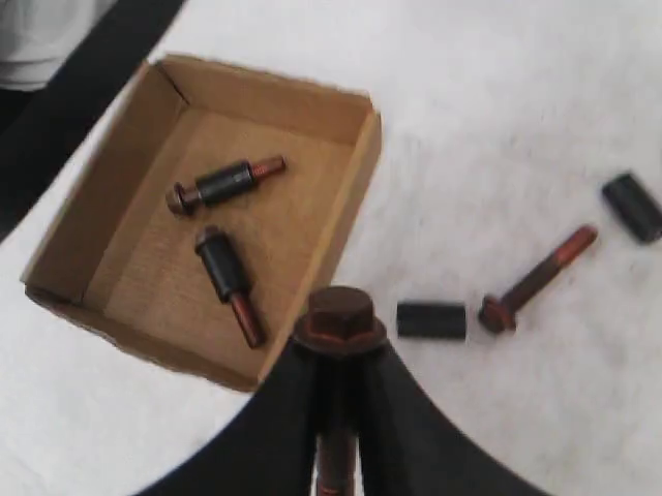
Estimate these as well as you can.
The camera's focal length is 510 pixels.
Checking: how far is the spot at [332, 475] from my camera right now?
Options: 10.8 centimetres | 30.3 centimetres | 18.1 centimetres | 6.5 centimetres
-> 10.8 centimetres
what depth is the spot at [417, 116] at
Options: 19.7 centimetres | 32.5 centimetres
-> 32.5 centimetres
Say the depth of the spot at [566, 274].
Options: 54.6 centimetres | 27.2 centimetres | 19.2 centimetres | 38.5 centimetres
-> 27.2 centimetres
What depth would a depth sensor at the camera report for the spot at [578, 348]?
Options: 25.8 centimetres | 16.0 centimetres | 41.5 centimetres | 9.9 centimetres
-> 25.8 centimetres
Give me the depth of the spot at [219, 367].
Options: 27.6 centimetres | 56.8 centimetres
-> 27.6 centimetres
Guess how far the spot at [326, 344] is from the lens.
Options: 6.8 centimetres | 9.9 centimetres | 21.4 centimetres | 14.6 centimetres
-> 9.9 centimetres
